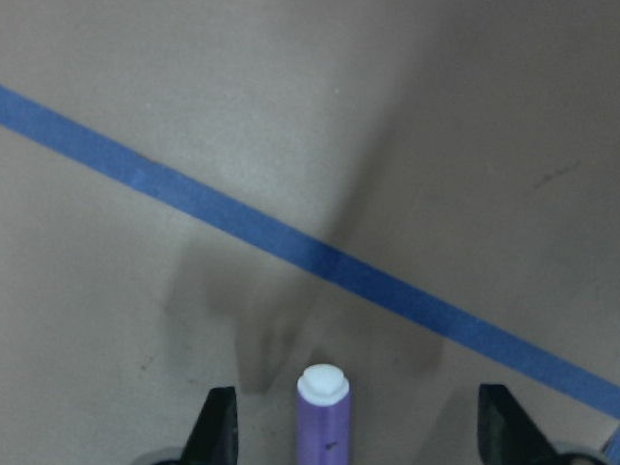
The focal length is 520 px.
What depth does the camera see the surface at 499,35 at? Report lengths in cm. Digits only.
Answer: 12.9
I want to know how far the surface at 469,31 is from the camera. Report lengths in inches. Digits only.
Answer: 5.1
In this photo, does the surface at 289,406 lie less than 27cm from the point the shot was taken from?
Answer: yes
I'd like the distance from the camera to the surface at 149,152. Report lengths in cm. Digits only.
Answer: 14.0
